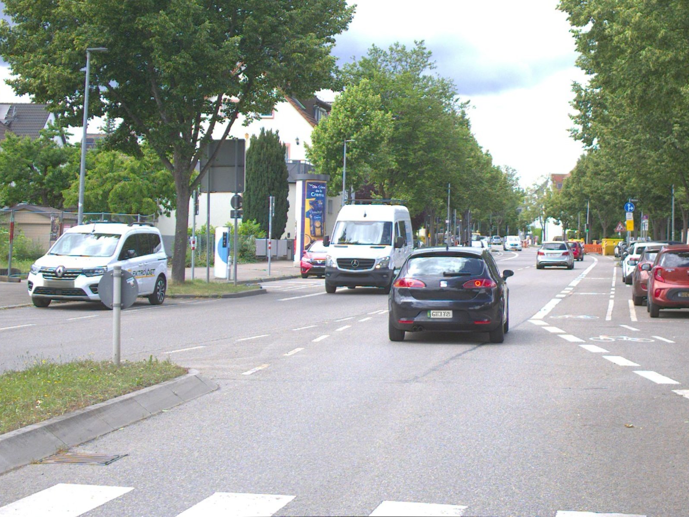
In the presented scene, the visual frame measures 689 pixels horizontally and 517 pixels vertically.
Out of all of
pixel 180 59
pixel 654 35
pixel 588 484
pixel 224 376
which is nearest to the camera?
pixel 588 484

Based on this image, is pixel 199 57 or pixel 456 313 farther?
pixel 199 57

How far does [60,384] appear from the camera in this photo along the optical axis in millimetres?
13034

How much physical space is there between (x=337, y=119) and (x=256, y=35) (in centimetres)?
3759

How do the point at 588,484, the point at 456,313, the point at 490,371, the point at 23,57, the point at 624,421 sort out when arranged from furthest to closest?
1. the point at 23,57
2. the point at 456,313
3. the point at 490,371
4. the point at 624,421
5. the point at 588,484

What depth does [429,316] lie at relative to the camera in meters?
20.9

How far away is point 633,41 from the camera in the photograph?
102ft

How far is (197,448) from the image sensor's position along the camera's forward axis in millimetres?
10707

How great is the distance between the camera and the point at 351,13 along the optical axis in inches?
1540

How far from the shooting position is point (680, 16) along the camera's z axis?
1200 inches

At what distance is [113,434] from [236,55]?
85.0 feet

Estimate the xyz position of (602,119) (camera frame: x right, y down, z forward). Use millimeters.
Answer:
(9207, -4923, 52616)

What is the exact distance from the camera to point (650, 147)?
57.0 meters

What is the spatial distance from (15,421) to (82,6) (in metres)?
26.7

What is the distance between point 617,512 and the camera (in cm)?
840

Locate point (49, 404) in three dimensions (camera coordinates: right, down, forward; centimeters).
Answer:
(-235, 116, 1179)

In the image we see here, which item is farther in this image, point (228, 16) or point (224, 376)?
point (228, 16)

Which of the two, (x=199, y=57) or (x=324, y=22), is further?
(x=324, y=22)

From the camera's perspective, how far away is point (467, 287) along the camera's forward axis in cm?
2115

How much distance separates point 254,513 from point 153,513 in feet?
1.86

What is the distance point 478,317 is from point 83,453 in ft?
37.0

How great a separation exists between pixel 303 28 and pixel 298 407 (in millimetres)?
25799

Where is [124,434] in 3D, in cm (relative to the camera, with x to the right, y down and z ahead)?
(-170, 135, 1141)
